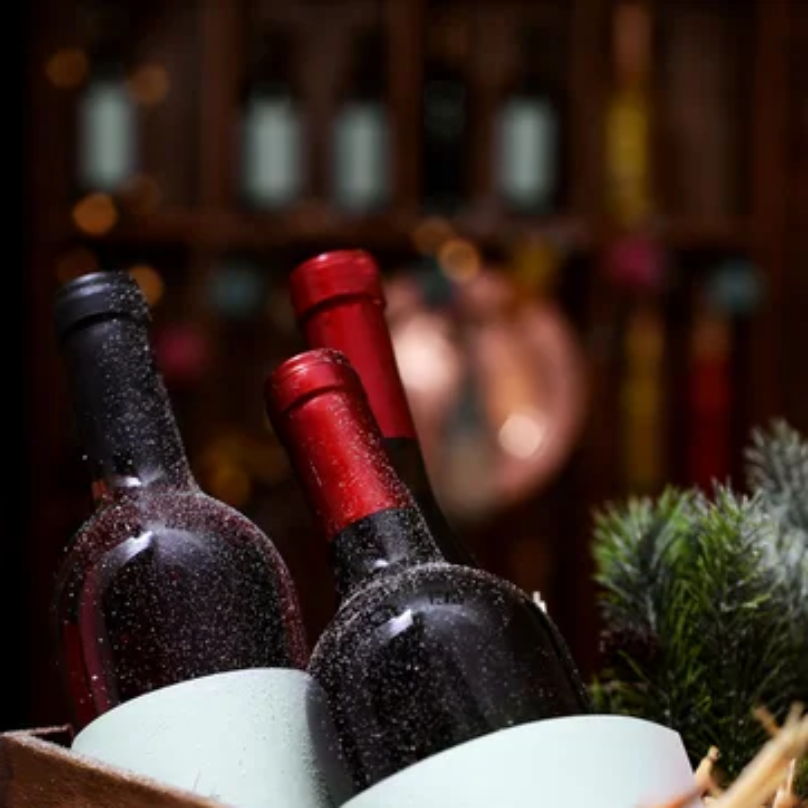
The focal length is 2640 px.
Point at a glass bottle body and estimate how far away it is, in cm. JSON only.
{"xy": [427, 655], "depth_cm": 78.8}
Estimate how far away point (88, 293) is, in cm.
86.8
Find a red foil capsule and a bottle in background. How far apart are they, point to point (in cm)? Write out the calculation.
Red foil capsule: pixel (331, 438), depth ≈ 82.8 cm
Bottle in background: pixel (152, 527), depth ≈ 84.2 cm
Offset across the image ≈ 6.3 cm
Depth offset = 84.2 - 82.8 = 1.4 cm
Distance = √(offset across the image² + depth offset²) = √(6.3² + 1.4²) = 6.5 cm
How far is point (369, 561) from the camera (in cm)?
83.8
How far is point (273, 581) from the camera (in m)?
0.863
